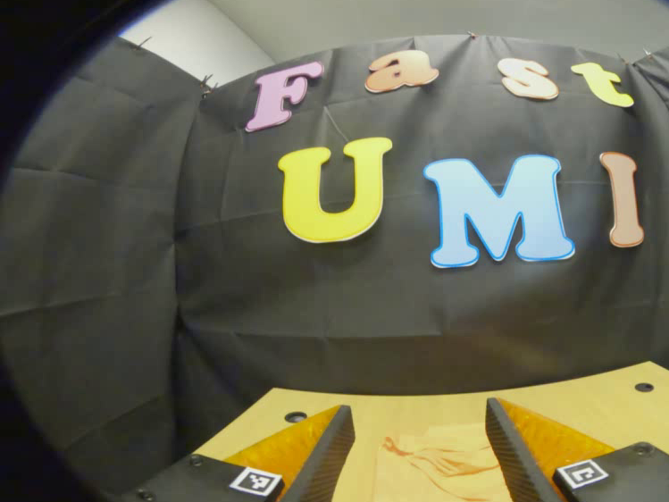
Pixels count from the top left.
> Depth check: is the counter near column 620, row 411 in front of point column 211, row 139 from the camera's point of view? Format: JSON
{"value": true}
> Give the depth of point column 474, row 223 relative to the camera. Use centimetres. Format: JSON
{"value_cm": 66.3}
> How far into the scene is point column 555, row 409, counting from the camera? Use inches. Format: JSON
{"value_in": 15.1}
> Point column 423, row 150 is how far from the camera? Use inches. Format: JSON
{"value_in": 30.7}
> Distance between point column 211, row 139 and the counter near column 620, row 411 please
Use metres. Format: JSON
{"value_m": 1.730}
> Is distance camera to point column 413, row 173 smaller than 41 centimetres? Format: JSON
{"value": false}
